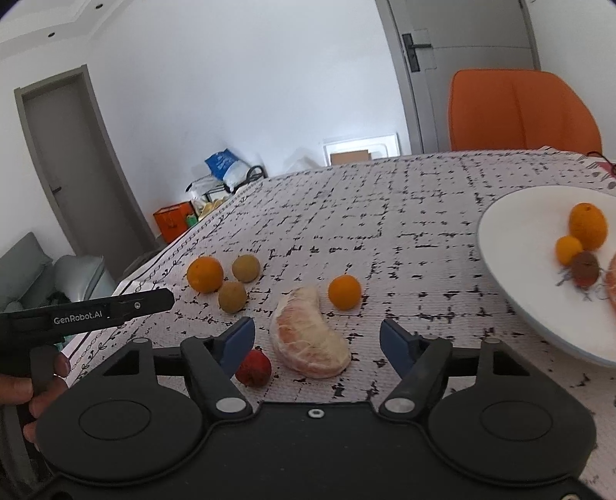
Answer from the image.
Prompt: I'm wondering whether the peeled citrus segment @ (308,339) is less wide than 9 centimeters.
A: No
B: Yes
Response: B

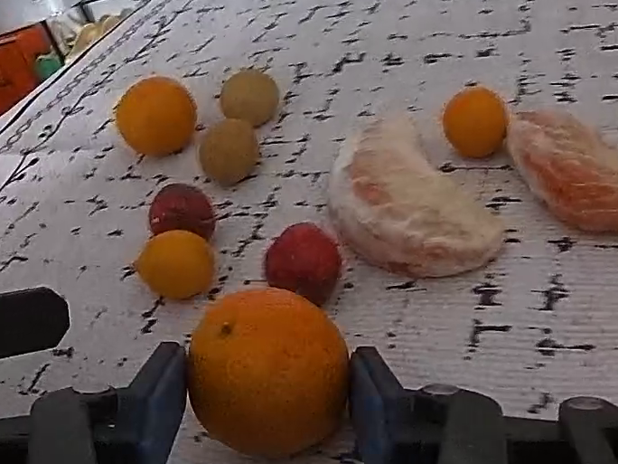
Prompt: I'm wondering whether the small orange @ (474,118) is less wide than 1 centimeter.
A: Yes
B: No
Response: B

